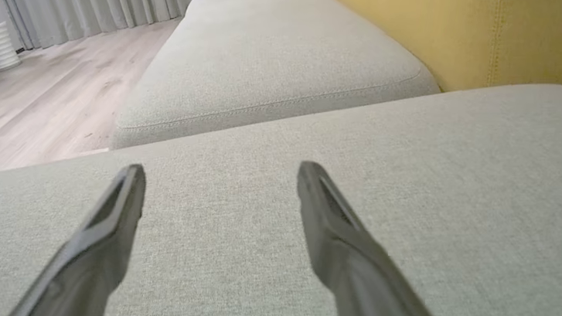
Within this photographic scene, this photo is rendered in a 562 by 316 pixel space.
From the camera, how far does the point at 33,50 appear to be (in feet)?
10.89

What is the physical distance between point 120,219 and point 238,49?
0.71 metres

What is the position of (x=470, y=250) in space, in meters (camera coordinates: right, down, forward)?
(0.118, 0.059, 0.265)

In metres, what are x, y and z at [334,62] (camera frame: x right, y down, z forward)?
(0.087, -0.161, 0.656)

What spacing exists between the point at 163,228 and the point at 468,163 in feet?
0.85

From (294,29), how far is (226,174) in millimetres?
561

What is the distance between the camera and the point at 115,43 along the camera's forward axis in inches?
113.05

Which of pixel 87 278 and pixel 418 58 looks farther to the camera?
pixel 418 58

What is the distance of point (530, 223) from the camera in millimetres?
282

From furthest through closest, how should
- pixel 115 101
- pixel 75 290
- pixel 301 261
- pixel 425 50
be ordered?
pixel 115 101 → pixel 425 50 → pixel 301 261 → pixel 75 290

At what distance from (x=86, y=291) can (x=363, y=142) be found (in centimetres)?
34.6

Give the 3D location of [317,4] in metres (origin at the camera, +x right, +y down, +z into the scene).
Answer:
(0.099, -0.429, 1.078)

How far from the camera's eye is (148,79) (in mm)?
747

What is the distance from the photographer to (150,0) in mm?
3322

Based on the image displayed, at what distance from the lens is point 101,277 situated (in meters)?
0.08

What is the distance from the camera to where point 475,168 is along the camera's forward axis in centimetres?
34.0

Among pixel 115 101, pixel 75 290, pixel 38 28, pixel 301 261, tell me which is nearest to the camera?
pixel 75 290

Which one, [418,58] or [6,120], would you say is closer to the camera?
[418,58]

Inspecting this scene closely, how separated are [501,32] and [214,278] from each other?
517 mm

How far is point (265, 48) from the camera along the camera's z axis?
740mm

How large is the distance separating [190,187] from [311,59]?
0.40 meters

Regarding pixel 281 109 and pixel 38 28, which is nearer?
pixel 281 109

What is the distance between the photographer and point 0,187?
0.40m
